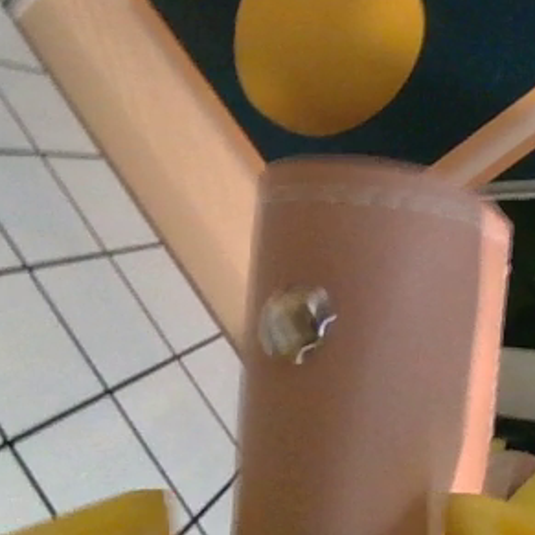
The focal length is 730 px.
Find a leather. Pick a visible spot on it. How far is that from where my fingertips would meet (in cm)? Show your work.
Where the fingertips would meet: at (301, 528), depth ≈ 9.4 cm
Leather: at (361, 434), depth ≈ 8.6 cm
Ahead = object depth − fingertip depth = 8.6 − 9.4 = -0.8 cm
Right of the fingertips ≈ 0.7 cm
Down from the fingertips ≈ -1.4 cm
Total distance = √(ahead² + right² + down²) = √((-0.8)² + 0.7² + (-1.4)²) = 1.8 cm
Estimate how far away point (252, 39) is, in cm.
69.0
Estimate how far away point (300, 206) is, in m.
0.090
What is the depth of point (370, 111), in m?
0.665
